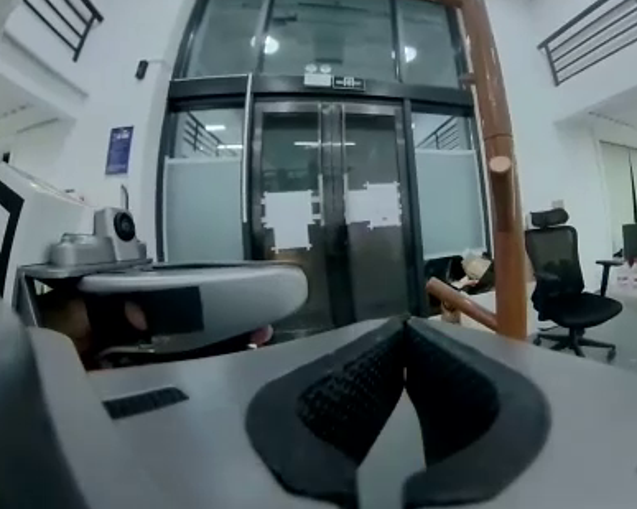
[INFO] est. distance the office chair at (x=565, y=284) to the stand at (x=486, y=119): 2.13 m
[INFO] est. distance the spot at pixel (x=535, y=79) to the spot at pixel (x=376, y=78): 2.45 m
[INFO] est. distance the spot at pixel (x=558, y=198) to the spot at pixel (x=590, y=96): 1.48 m
